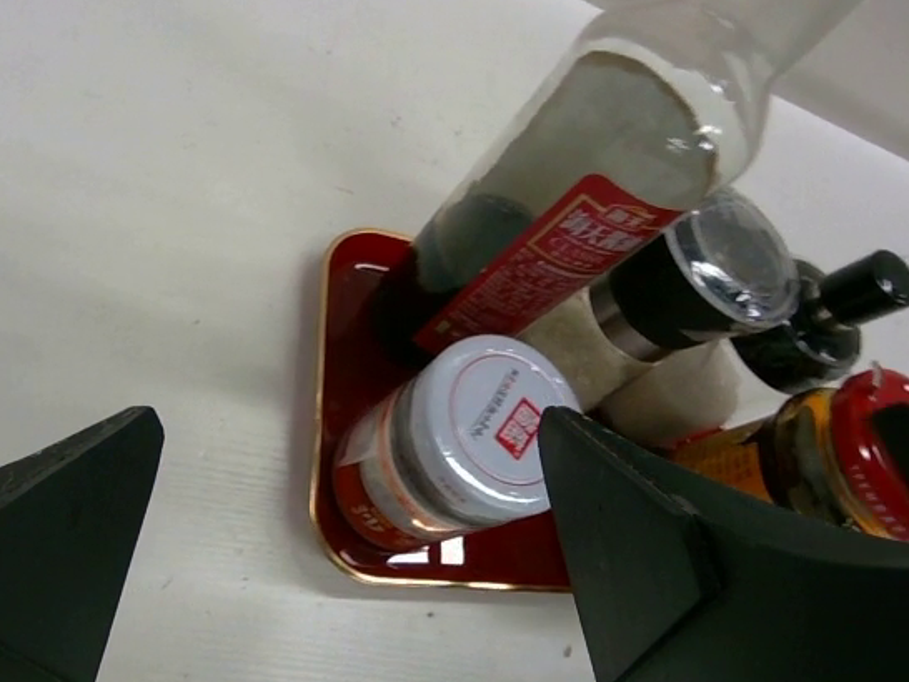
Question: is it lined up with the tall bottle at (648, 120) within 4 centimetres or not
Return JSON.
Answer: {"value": false}

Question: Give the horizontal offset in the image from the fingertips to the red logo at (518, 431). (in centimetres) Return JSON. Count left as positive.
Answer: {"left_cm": -5}

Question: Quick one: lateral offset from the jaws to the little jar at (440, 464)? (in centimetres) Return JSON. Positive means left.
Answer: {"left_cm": -3}

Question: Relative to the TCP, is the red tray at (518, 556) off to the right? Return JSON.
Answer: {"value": true}

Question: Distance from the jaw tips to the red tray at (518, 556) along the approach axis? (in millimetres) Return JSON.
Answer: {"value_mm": 35}

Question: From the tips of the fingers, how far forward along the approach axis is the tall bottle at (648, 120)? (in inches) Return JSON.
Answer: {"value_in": 3}

